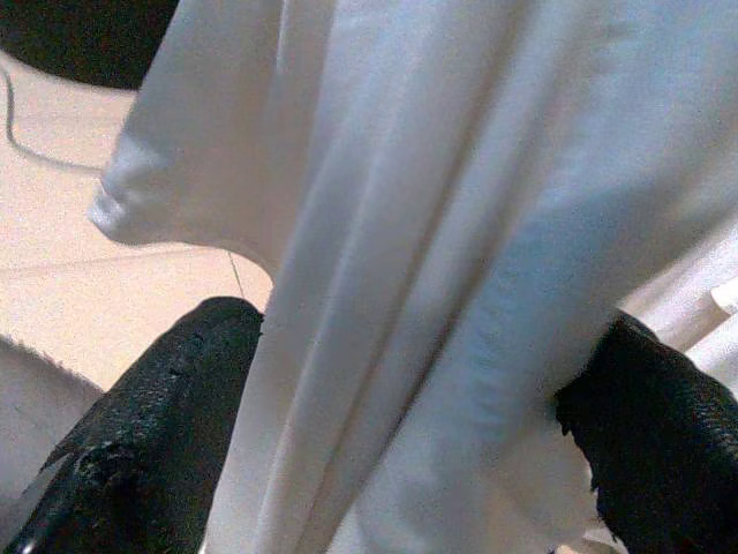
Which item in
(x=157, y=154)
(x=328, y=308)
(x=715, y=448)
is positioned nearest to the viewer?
(x=715, y=448)

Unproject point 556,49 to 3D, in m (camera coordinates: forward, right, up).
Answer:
(0.066, 0.027, 0.032)

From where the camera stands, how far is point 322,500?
10.0 centimetres

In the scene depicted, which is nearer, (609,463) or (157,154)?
(609,463)

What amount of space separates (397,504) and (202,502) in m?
0.04

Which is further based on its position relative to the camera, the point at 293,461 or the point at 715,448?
the point at 293,461

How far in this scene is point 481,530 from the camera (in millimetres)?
88

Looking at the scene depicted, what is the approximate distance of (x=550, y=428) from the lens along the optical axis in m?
0.09

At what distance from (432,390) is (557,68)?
0.06 meters

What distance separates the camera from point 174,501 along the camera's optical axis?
64 millimetres

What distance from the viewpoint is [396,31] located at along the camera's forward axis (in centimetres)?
7.2

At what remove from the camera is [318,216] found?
8.3 cm

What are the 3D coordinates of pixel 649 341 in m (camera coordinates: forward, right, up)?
(0.077, 0.047, -0.012)

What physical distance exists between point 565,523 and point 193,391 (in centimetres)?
8.3

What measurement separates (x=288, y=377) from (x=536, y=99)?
7.1cm

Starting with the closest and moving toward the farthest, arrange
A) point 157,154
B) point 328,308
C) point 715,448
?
1. point 715,448
2. point 328,308
3. point 157,154

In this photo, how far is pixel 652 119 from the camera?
0.203ft

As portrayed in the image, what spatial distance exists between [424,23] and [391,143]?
0.059 ft

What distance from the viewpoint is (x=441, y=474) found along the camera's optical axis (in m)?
0.08

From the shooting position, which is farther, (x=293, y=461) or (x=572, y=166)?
(x=293, y=461)

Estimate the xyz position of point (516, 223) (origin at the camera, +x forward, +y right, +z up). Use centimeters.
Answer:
(7.1, 2.2, 0.7)

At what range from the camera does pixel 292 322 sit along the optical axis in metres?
0.09

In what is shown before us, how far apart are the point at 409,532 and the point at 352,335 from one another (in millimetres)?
40
